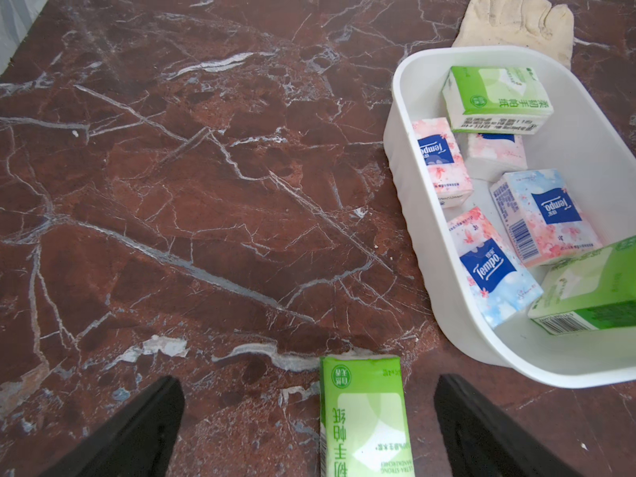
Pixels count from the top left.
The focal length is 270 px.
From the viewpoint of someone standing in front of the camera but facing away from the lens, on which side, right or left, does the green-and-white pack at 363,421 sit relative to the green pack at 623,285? left
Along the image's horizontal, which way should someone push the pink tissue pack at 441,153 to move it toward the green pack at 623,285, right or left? right
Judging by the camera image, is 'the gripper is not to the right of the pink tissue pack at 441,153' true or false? true
